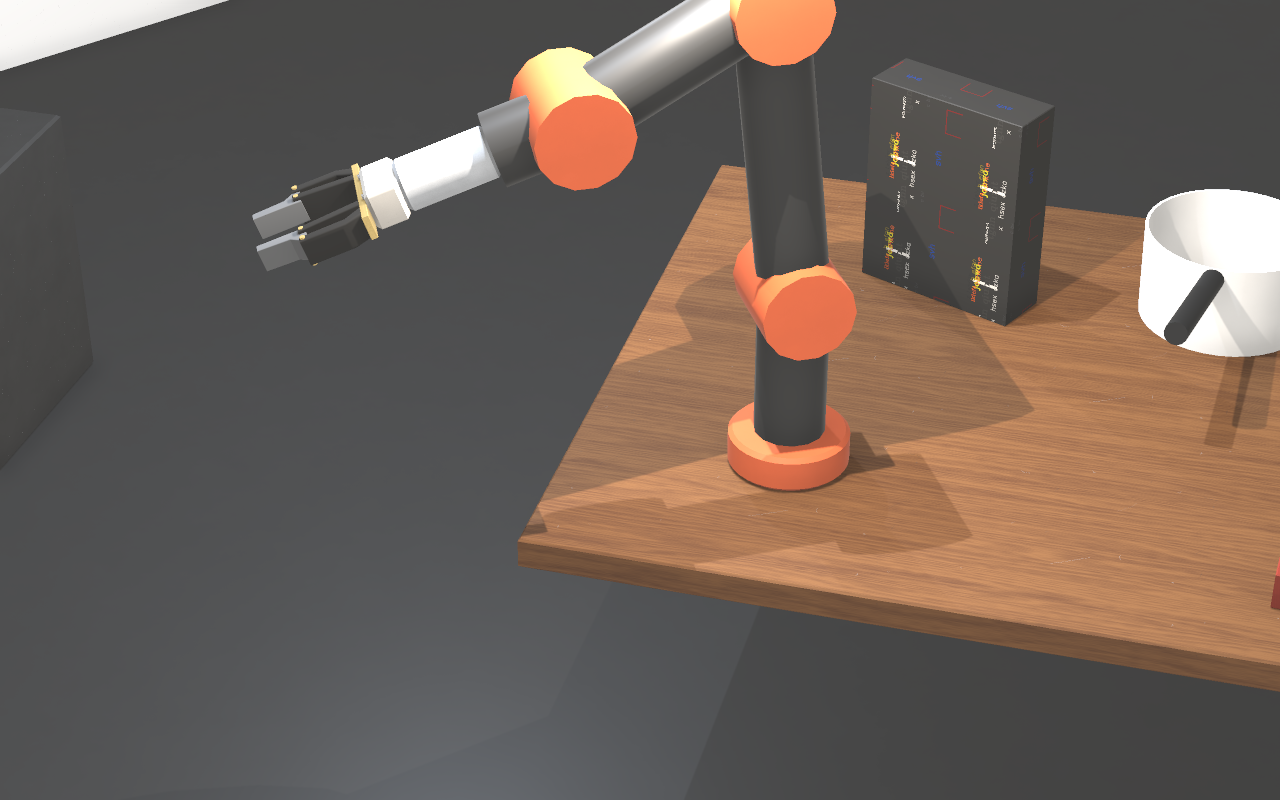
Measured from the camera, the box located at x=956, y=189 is 2.53 meters away.
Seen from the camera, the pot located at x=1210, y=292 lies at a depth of 2.42 meters.
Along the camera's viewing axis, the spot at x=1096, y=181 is 4.17 meters out.
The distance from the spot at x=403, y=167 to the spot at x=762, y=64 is 0.30 meters.
